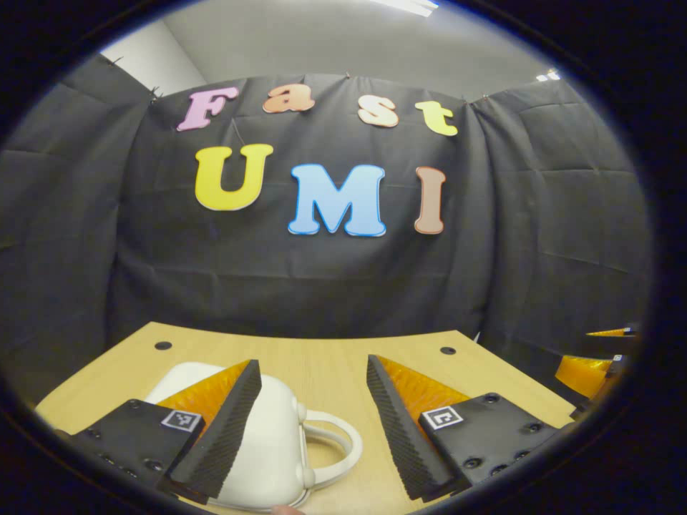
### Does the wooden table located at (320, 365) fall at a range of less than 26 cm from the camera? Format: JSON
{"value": false}

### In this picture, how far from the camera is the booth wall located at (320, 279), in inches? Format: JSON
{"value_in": 34.2}

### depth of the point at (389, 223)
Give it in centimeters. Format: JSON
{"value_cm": 88.5}

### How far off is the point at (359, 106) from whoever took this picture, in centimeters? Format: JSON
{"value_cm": 83.9}

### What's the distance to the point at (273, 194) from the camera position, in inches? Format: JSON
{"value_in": 32.6}

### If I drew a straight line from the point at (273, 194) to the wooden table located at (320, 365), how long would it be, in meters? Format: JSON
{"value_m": 0.707}

